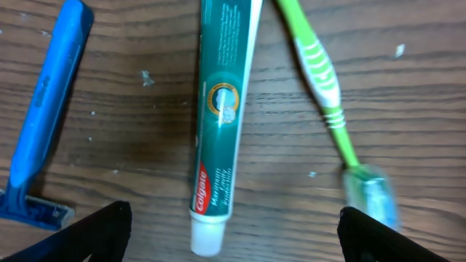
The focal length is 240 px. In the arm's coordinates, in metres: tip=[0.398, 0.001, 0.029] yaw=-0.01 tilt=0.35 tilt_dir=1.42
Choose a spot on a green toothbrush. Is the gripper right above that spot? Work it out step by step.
Green toothbrush: at (368, 188)
Where the gripper would land: (230, 197)
Offset right in the image ~ 0.069 m
Offset up in the image ~ 0.004 m
Image right, in the arm's axes = (cos(yaw), sin(yaw)) = (cos(-0.01), sin(-0.01)) = (1.000, -0.010)
Image up, in the arm's axes = (-sin(yaw), cos(yaw)) = (0.010, 1.000)
Move = offset right * image right + offset up * image up = 0.069 * (1.000, -0.010) + 0.004 * (0.010, 1.000) = (0.069, 0.003) m
Target = tip + move = (0.398, 0.001) + (0.069, 0.003) = (0.467, 0.004) m
Distance to move = sqrt(0.069**2 + 0.003**2) = 0.069 m
Lined up (within 0.02 m)? 0.069 >= 0.02, so no
